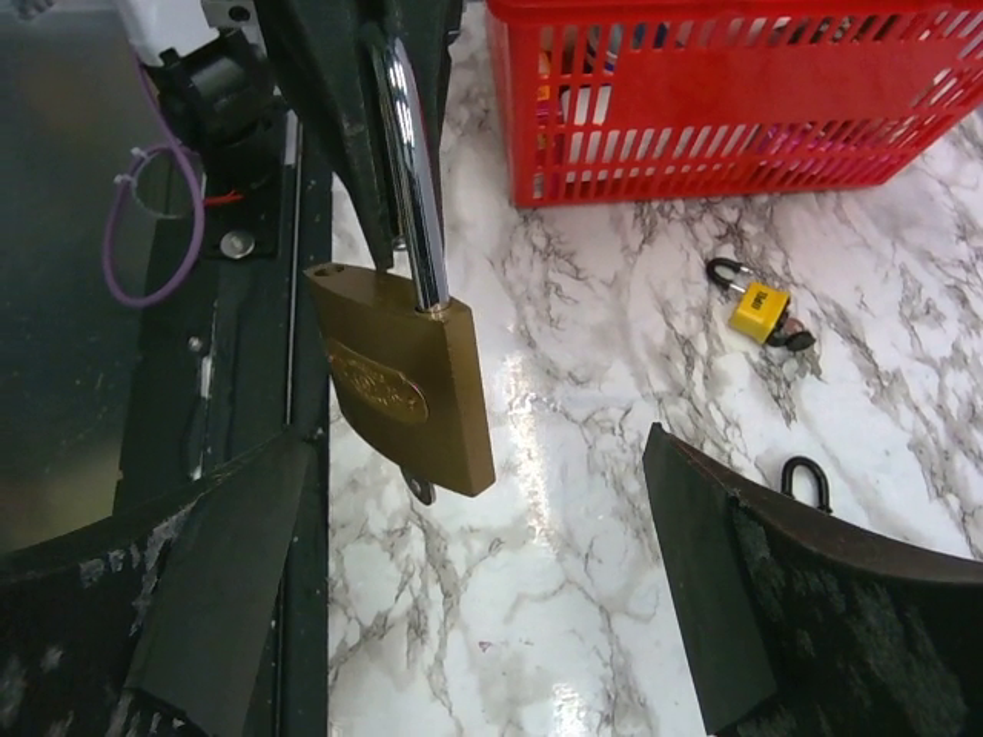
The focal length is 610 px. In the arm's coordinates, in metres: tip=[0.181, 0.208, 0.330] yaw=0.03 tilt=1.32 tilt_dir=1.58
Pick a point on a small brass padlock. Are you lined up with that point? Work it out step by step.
Small brass padlock: at (759, 315)
Spot straight below the gripper: (471, 451)
Gap right in the picture ≈ 0.249 m
Gap up in the picture ≈ 0.214 m
Picture right, in the arm's axes = (cos(yaw), sin(yaw)) = (cos(0.03), sin(0.03)) = (1.000, 0.030)
Picture up, in the arm's axes = (-sin(yaw), cos(yaw)) = (-0.030, 1.000)
Move = gap right × picture right + gap up × picture up = 0.249 × (1.000, 0.030) + 0.214 × (-0.030, 1.000) = (0.243, 0.221) m
New position = tip + move = (0.181, 0.208) + (0.243, 0.221) = (0.424, 0.429) m
Length of the move = √(0.243² + 0.221²) = 0.328 m
Lined up (within 0.02 m)? 0.328 ≥ 0.02, so no
